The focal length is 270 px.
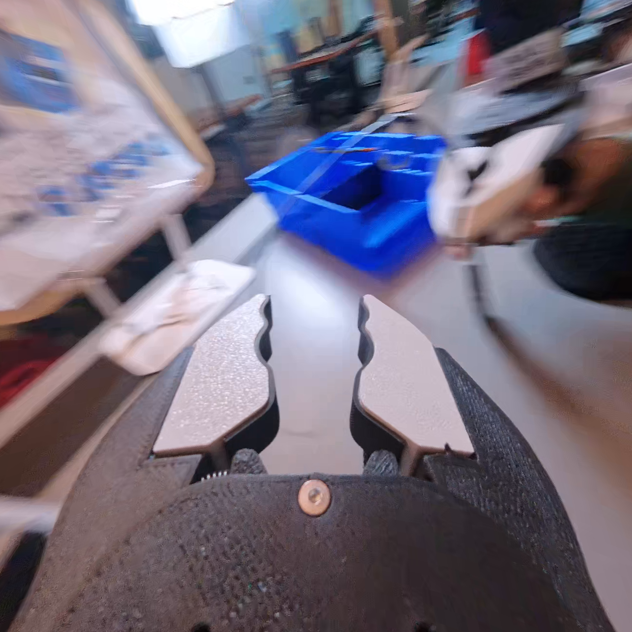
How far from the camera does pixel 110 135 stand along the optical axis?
31.1 centimetres

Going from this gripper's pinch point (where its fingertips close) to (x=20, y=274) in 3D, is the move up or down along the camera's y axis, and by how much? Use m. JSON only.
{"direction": "up", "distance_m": 0.029}

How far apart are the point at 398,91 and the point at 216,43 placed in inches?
33.16

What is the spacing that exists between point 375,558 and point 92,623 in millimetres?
41

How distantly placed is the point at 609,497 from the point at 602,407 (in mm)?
69

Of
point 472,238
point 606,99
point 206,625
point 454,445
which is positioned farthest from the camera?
point 606,99

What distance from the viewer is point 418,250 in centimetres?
40.0

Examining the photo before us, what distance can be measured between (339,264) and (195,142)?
28.2 cm

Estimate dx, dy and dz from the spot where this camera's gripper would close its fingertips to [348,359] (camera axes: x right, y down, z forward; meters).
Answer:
(0.038, 0.060, 0.163)

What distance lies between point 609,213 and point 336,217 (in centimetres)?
26.0

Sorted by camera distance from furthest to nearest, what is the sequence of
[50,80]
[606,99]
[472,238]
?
1. [606,99]
2. [50,80]
3. [472,238]

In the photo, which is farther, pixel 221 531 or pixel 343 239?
pixel 343 239

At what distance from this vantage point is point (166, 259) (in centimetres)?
197.2

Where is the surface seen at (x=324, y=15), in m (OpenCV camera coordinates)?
(0.131, -4.671, 4.124)

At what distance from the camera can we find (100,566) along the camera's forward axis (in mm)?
42

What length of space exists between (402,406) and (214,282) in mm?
452

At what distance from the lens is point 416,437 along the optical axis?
0.06 metres

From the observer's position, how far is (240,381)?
79mm

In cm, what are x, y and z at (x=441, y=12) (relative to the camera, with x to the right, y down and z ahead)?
(227.3, -547.5, 478.6)

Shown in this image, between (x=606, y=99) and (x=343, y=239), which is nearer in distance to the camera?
(x=343, y=239)

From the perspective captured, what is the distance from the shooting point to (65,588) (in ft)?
0.14

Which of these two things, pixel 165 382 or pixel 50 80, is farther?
pixel 50 80

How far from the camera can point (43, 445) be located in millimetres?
332

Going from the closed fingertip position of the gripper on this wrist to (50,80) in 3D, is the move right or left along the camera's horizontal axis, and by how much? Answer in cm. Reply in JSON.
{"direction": "left", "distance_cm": 27.4}

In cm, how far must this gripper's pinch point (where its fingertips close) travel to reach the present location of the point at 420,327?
20.9

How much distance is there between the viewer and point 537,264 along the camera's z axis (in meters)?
0.32

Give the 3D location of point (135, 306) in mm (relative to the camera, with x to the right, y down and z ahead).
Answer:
(-336, -18, 492)
